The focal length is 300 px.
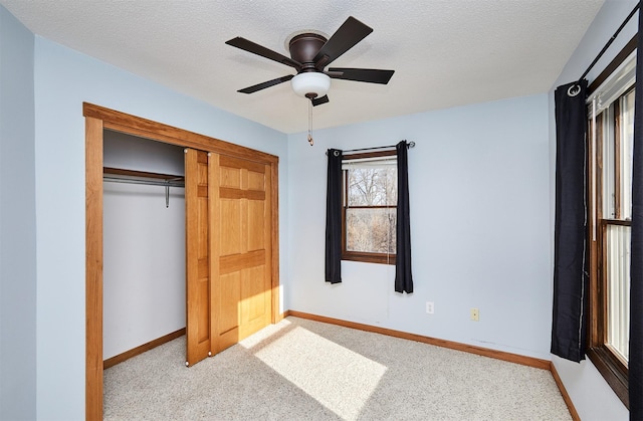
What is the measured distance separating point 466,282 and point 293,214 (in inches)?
86.5

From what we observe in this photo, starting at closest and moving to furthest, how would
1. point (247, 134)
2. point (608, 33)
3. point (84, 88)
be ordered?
point (608, 33), point (84, 88), point (247, 134)

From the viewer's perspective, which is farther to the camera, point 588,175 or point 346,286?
point 346,286

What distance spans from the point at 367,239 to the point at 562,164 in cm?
214

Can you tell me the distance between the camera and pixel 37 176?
181cm

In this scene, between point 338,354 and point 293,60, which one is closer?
point 293,60

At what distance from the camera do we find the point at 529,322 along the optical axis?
2.78 metres

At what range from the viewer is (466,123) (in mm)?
3033

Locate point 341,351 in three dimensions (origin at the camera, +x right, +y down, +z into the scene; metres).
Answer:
(0.20, 1.41, 3.06)

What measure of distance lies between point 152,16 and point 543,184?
10.5 feet

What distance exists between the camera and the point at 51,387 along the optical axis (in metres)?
1.85

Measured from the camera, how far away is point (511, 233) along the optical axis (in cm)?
284

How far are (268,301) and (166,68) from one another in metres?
2.71

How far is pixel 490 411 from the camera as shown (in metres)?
2.13

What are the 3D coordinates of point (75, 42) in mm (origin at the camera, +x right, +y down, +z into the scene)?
(-1525, -1042, 1891)

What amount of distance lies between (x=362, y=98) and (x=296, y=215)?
179 centimetres

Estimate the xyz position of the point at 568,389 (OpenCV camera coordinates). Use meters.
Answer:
(1.76, 1.27, 2.17)

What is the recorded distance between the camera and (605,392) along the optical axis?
5.10 feet

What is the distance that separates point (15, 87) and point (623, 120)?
3.18 metres

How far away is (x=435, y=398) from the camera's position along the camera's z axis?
2.29 metres

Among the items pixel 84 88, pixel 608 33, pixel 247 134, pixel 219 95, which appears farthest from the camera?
pixel 247 134

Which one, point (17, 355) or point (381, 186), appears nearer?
point (17, 355)

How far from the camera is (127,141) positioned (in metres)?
3.01
